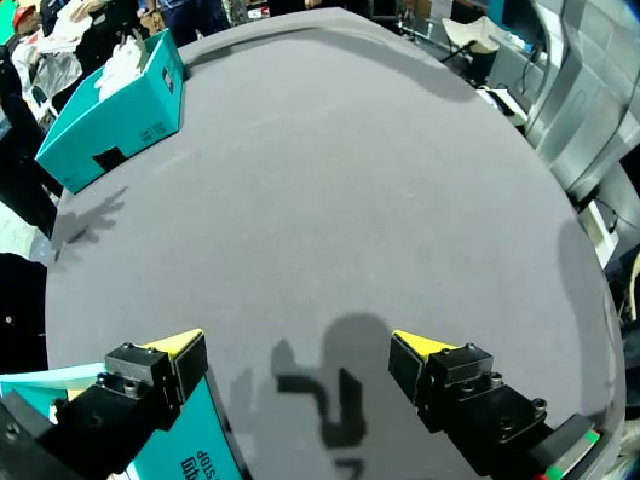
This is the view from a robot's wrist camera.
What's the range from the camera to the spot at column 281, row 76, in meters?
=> Estimated at 0.443 meters.
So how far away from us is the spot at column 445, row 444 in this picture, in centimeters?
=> It's 17.9 centimeters away.
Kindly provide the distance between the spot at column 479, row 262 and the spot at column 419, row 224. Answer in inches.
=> Approximately 3.5 inches.
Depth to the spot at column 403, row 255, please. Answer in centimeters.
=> 27.2 centimeters, roughly.
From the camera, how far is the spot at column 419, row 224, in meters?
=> I'd estimate 0.287 meters.
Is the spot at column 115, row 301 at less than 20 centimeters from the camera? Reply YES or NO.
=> NO
